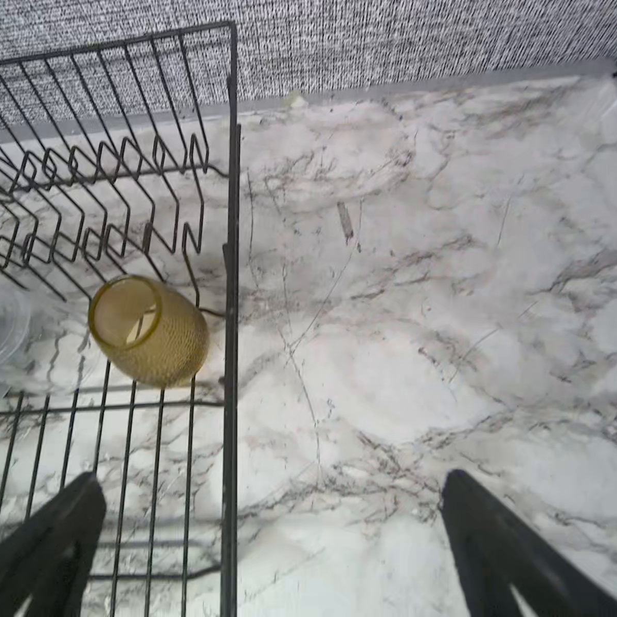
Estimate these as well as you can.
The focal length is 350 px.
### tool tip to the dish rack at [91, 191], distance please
My estimate: 419 millimeters.

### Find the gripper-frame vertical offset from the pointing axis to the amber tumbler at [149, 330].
It's 26 millimeters down in the gripper's frame.

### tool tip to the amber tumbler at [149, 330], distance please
My estimate: 148 millimeters.

